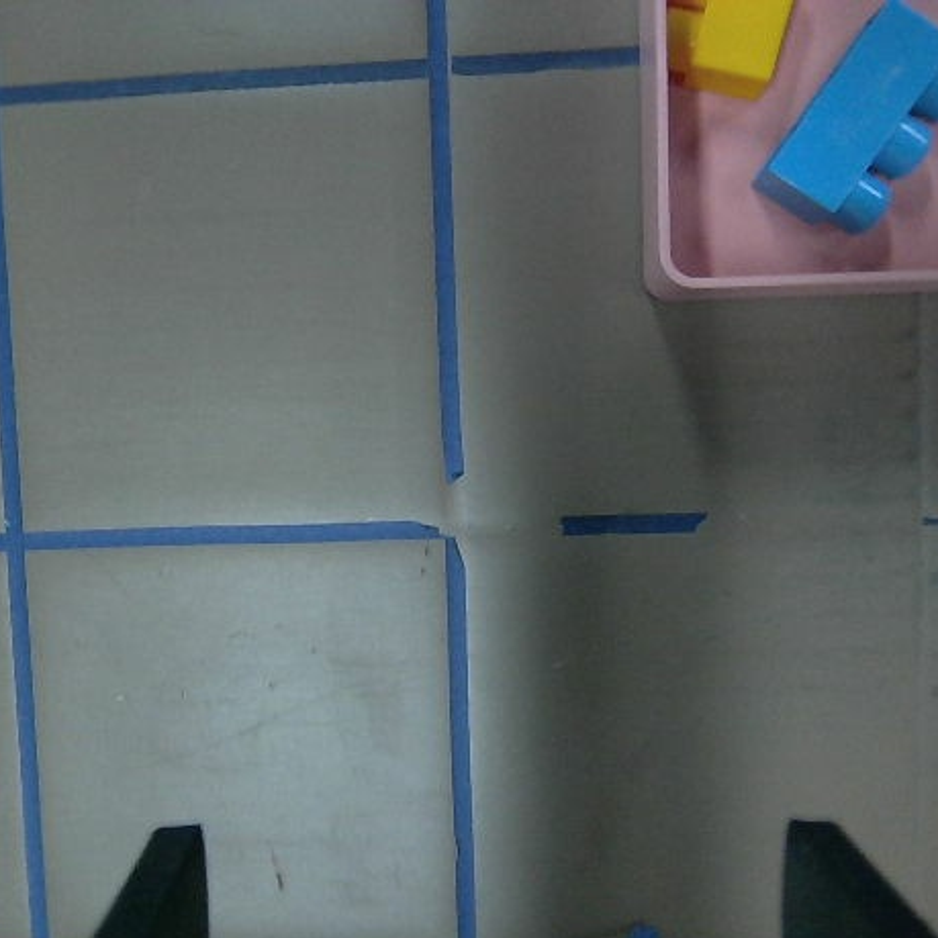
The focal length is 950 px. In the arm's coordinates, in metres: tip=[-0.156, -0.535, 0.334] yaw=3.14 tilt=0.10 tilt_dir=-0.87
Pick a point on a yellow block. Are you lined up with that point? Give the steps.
Yellow block: at (722, 45)
Spot straight below the gripper: (499, 580)
Gap right in the picture ≈ 0.109 m
Gap up in the picture ≈ 0.252 m
Picture right, in the arm's axes = (cos(yaw), sin(yaw)) = (cos(3.14), sin(3.14)) = (-1.000, 0.002)
Picture up, in the arm's axes = (-sin(yaw), cos(yaw)) = (-0.002, -1.000)
Move = gap right · picture right + gap up · picture up = 0.109 · (-1.000, 0.002) + 0.252 · (-0.002, -1.000) = (-0.110, -0.252) m
Goal = tip + move = (-0.156, -0.535) + (-0.110, -0.252) = (-0.266, -0.787) m
Distance to move = √((-0.110)² + (-0.252)²) = 0.275 m
Lined up (within 0.02 m)? 0.275 ≥ 0.02, so no
